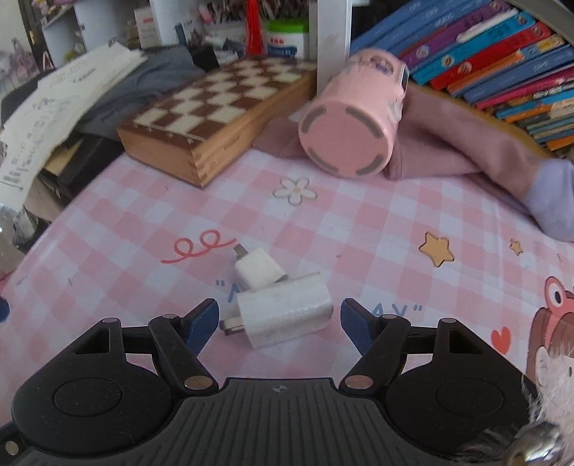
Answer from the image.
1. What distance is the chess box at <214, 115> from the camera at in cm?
25.9
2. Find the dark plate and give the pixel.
Not in view
